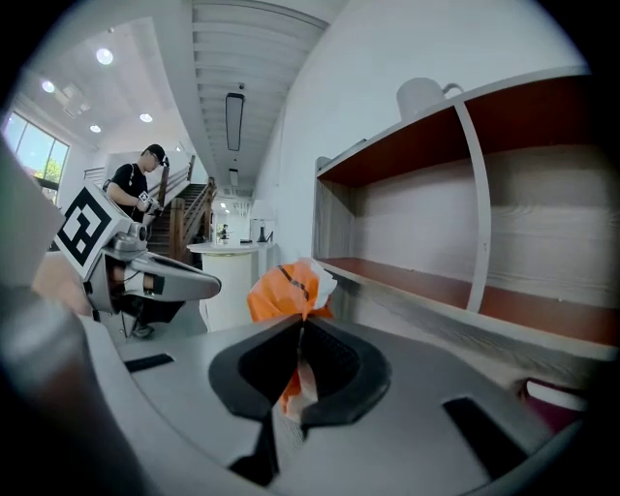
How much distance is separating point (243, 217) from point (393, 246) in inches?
183.22

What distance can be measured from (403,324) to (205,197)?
4.409 m

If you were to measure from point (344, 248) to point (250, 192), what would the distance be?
15.052 ft

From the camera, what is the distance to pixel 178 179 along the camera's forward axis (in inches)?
124.49

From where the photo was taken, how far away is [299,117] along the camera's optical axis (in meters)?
0.825

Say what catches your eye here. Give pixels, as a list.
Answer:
- window (23, 145)

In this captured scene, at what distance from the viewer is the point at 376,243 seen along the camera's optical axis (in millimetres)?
339

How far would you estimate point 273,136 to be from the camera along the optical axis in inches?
69.01

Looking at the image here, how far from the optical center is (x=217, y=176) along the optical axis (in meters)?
3.585

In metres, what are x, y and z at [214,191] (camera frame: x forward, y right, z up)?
(3.632, -2.675, 1.535)

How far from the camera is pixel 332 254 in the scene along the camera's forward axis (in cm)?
37.6

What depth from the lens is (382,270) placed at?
0.249 metres

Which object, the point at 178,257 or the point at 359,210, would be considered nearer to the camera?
the point at 359,210

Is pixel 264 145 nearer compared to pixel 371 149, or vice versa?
pixel 371 149

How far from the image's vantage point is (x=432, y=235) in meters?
0.218

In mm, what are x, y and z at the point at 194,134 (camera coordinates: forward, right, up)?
(1761, -1956, 1904)

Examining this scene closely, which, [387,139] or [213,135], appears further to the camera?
[213,135]

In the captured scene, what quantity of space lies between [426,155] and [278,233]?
1.128m
